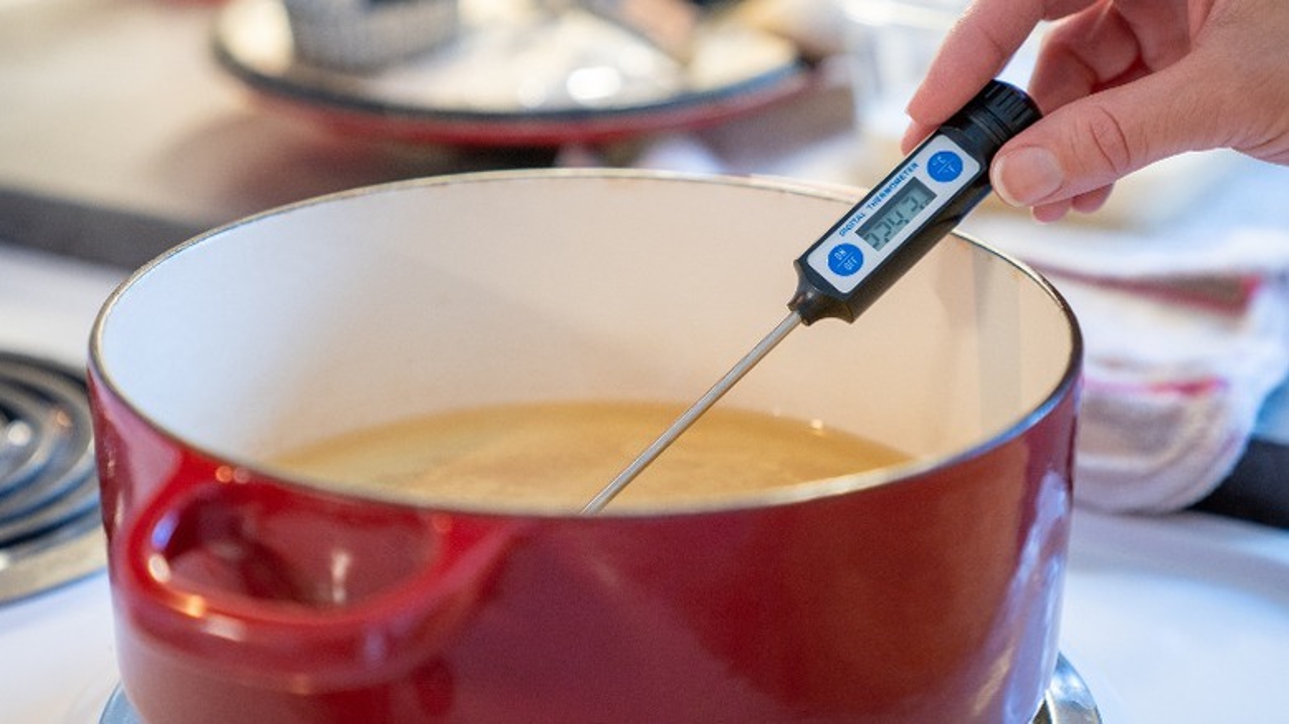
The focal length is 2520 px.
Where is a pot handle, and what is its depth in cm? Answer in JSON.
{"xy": [301, 576], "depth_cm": 57.9}
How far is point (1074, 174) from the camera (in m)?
0.698
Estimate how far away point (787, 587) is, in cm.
57.1
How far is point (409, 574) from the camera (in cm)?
56.7
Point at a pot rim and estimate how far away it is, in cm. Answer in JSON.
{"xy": [683, 508], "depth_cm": 55.9}
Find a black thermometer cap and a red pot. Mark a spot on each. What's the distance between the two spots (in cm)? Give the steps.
Black thermometer cap: at (1000, 111), depth: about 70.6 cm
Red pot: at (613, 576), depth: about 56.2 cm
Gap in the image plane: about 15.9 cm
Depth gap = 70.6 - 56.2 = 14.4 cm
Straight-line distance = sqrt(gap in the image plane^2 + depth gap^2) = sqrt(15.9^2 + 14.4^2) = 21.5 cm
